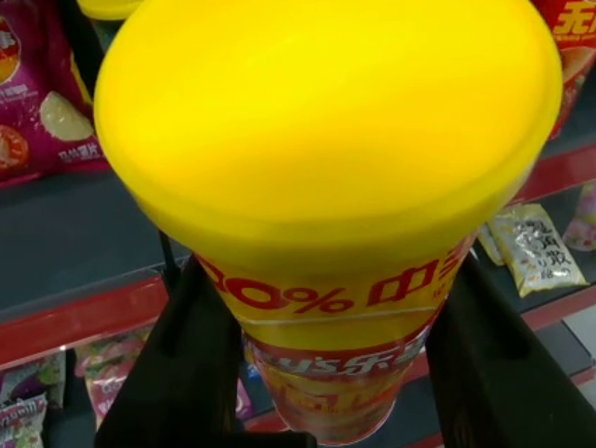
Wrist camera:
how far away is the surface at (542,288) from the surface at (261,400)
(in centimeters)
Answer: 54.2 cm
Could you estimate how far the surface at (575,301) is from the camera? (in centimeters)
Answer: 85.4 cm
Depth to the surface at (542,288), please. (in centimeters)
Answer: 83.2 cm
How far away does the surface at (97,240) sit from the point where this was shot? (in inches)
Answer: 16.5 in
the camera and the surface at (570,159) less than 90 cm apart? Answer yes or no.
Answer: yes
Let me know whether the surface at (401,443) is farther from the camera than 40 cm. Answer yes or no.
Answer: yes
